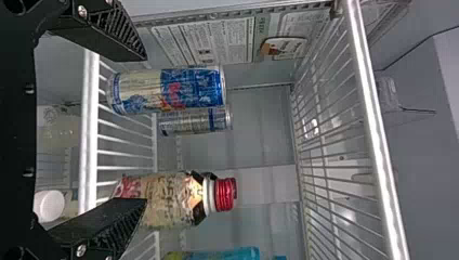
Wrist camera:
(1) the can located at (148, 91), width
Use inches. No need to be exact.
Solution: Looks like 2 inches.
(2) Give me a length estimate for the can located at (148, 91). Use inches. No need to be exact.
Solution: I'd put the can located at (148, 91) at 5 inches.
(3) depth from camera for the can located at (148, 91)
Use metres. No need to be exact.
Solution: It's roughly 0.26 metres from the lens.
